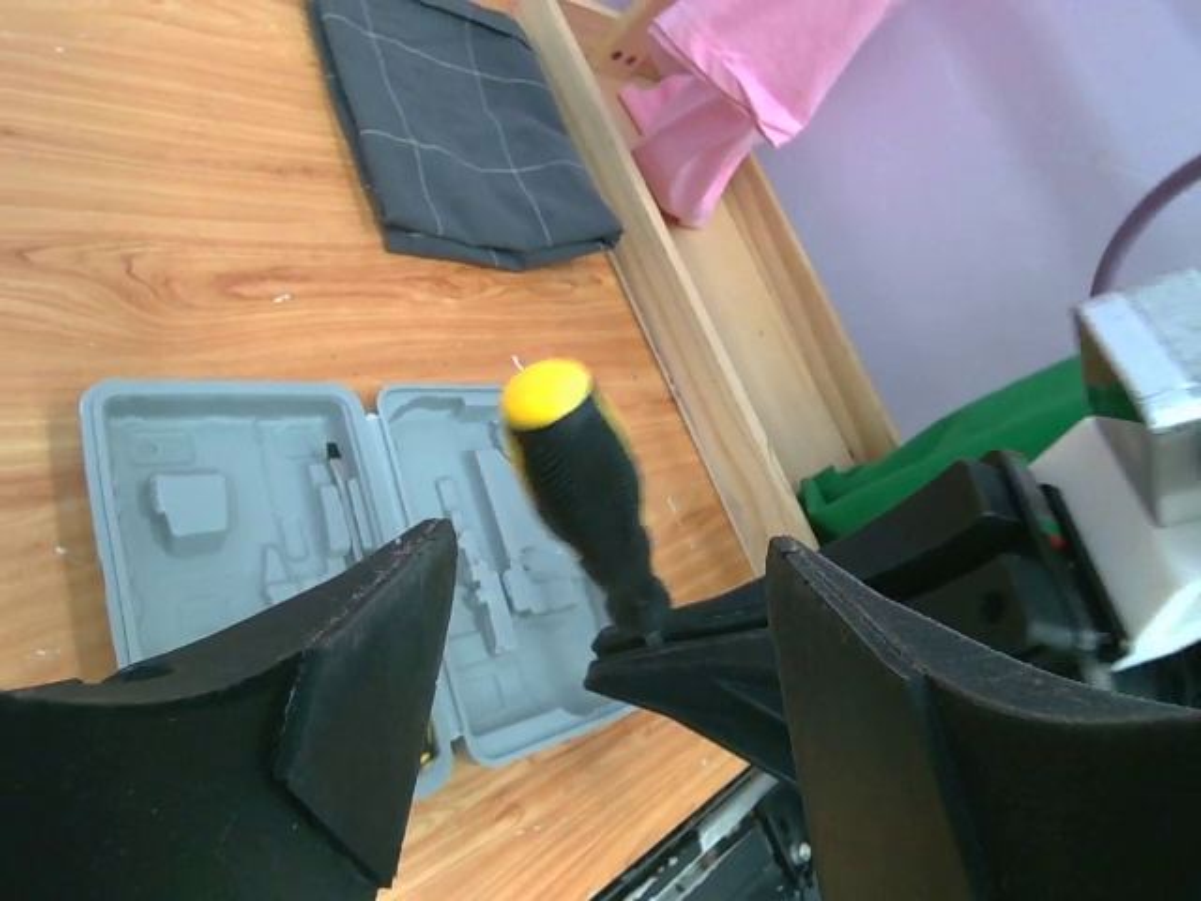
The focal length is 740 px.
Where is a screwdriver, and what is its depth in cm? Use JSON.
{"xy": [569, 449], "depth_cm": 13.8}
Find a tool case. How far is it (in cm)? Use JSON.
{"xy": [235, 492], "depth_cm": 33.2}
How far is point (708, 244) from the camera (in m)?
0.717
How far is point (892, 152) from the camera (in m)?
0.695
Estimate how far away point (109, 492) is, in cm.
28.3
